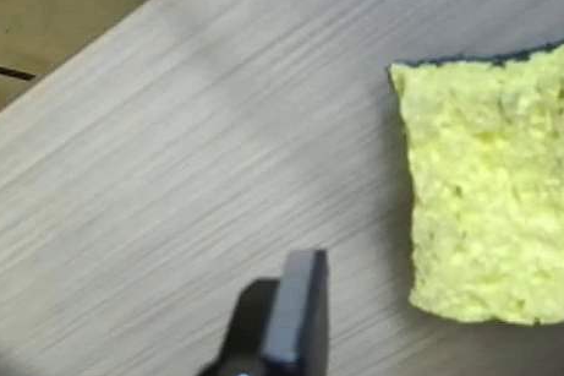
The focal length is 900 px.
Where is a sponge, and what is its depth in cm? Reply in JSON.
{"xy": [524, 181], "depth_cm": 20.1}
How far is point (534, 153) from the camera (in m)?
0.197
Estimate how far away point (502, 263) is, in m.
0.207
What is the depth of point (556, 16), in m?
0.204
